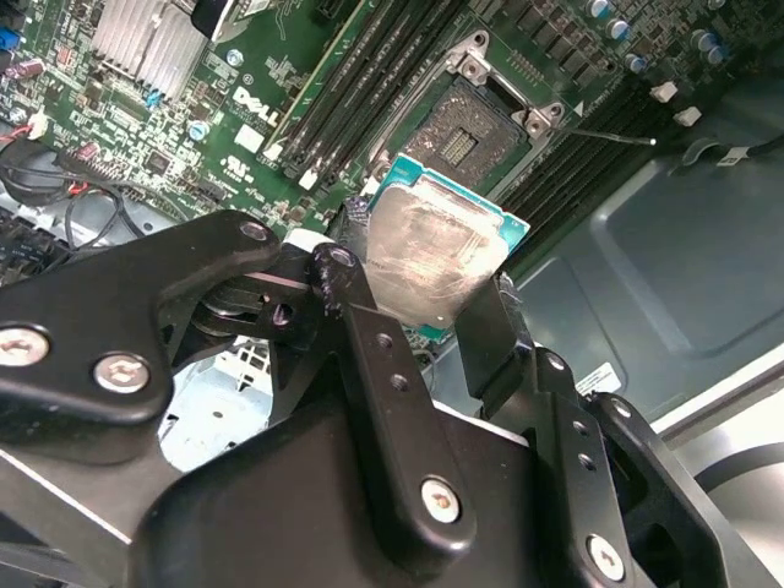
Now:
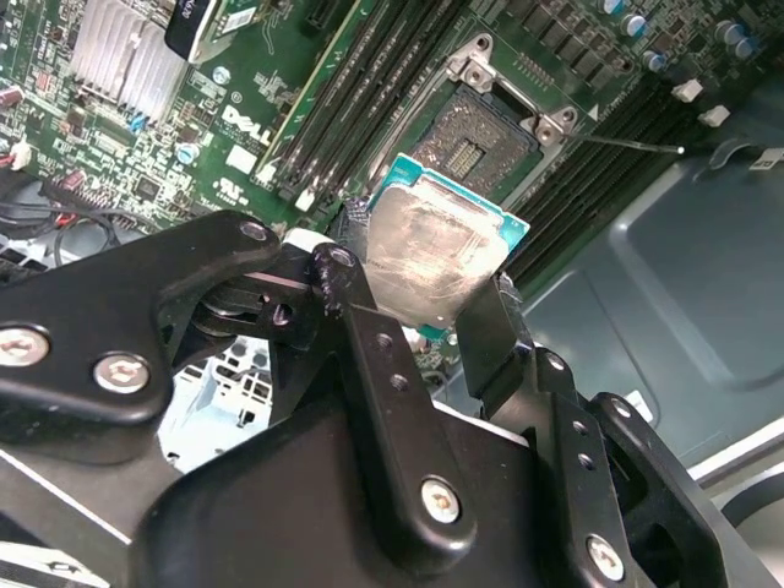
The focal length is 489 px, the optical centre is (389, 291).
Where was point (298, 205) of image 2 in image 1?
[301, 183]
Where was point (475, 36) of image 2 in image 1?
[473, 32]
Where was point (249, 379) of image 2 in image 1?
[245, 352]
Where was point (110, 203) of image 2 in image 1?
[121, 176]
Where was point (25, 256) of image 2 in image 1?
[34, 224]
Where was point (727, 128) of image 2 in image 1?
[699, 128]
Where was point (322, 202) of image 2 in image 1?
[324, 182]
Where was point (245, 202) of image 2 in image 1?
[250, 180]
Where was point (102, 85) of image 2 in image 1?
[121, 61]
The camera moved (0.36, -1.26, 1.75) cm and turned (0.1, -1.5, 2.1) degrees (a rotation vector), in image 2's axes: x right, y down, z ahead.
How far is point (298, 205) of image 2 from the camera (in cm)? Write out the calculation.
Match in image 1: (301, 183)
Lens distortion: small
With the camera's turn undone = (301, 183) rotated by (-0.1, 1.5, -2.1) degrees = (310, 187)
Parallax in y = 187 - 205 = -18 px
Pixels from centre = 187 - 291 = -104 px
Depth = (focal length * move down - pixels from centre * move ahead) / parallax = (489 * (-1.26) - (-104) * 1.75) / (-18) = (-616.14 - (-182)) / (-18) = -434.14 / (-18) = 24.1 cm
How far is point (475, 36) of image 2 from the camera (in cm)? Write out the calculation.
Match in image 1: (473, 32)
Lens distortion: small
With the camera's turn undone = (473, 32) rotated by (-0.1, 1.5, -2.1) degrees = (477, 29)
Parallax in y = 29 - 36 = -7 px, too small to triangulate
Estimated depth ~ 21.9 cm
